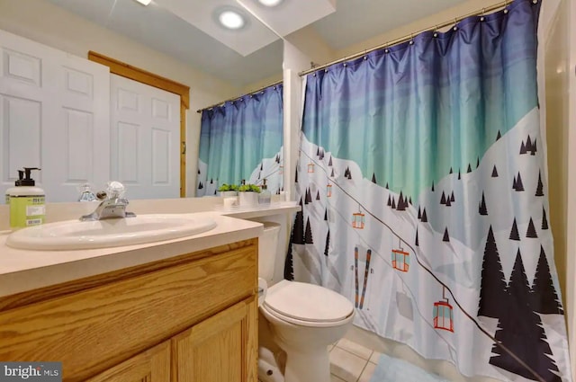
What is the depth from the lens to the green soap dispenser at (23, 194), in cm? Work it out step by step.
Edges: (23, 167), (30, 226)
Actual span parallel to the image plane ~ 17.9 cm
Span in pixels = sqrt((30 - 23)**2 + (226 - 167)**2) = 59 px
Focal length ~ 230 px
Distance from the camera = focal length * actual span / span in pixels = 230 * 17.9 / 59 = 69.8 cm
